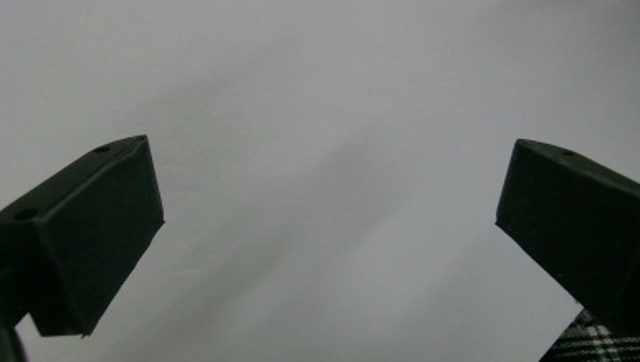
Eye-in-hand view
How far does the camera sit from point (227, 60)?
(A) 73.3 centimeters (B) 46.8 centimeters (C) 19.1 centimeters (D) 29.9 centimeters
C
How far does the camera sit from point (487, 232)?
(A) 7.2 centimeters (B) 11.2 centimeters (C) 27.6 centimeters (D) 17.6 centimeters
D
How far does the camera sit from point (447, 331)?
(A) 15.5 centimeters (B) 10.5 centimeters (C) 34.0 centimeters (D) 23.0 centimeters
A
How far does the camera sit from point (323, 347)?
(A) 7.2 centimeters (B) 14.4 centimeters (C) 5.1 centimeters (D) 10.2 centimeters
B
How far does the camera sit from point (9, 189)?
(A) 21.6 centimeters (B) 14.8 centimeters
B
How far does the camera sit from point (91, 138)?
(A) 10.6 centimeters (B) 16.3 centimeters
B
